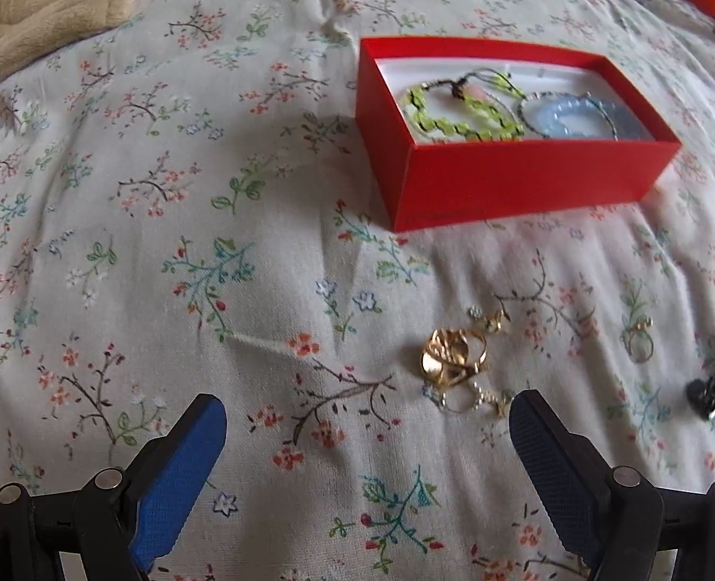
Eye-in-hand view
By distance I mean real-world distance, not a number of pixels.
Input: Measure the straight-line distance from pixel x=239, y=69 to pixel x=309, y=181.
Output: Approximately 13.0 centimetres.
Input: how far is it pixel x=117, y=181 to pixel x=403, y=421
Output: I'd say 20.9 centimetres.
Input: How far is it from pixel x=184, y=268 over to pixel x=539, y=108?
Output: That's roughly 20.7 centimetres.
Input: Quick one: depth of pixel x=117, y=181?
Output: Looks like 20.0 centimetres.
